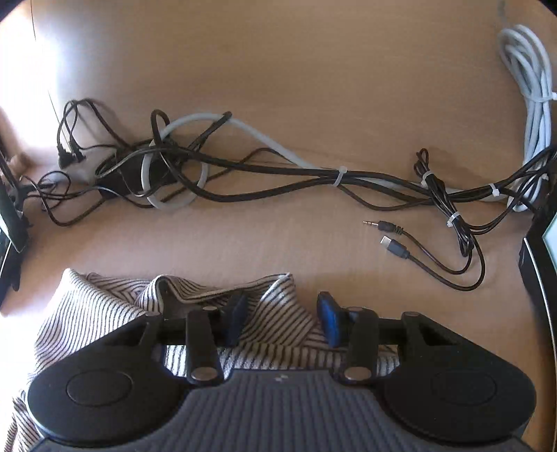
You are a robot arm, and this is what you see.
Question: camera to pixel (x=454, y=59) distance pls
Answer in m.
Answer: 0.144 meters.

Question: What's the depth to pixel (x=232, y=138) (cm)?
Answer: 27.7 centimeters.

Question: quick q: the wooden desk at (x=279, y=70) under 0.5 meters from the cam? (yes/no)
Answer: Yes.

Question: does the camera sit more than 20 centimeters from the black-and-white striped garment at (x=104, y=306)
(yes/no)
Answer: No.

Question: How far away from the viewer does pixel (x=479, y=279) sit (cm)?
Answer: 16.1 centimeters.

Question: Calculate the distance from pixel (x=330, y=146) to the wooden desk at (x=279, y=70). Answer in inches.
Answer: 3.7 inches.

